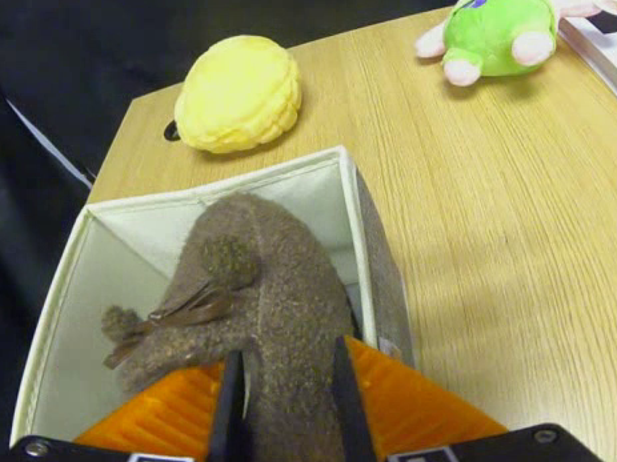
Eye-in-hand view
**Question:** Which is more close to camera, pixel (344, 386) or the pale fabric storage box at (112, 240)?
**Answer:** Pixel (344, 386) sits closer.

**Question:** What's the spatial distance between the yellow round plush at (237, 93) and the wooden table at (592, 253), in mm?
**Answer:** About 396 millimetres, straight-line.

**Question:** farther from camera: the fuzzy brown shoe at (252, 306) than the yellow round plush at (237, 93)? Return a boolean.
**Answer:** False

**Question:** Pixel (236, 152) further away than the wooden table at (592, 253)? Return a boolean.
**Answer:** True

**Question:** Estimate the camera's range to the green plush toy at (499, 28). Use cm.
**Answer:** Approximately 36.5 centimetres.

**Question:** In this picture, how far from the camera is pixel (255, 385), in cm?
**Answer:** 12.3 centimetres from the camera.

